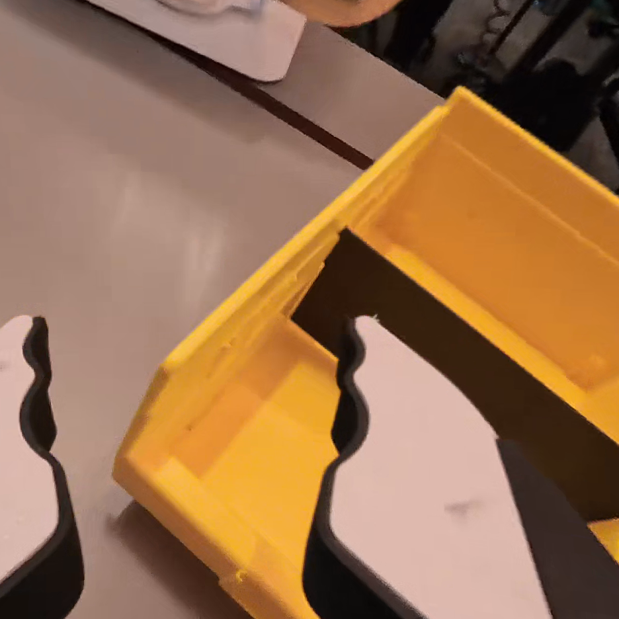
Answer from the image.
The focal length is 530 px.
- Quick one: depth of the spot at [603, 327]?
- 39.1 centimeters
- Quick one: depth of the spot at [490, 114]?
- 35.4 centimeters
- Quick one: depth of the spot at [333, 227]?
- 25.4 centimeters
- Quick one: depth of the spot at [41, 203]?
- 29.7 centimeters
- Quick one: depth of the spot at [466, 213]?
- 38.9 centimeters
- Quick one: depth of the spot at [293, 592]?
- 19.0 centimeters
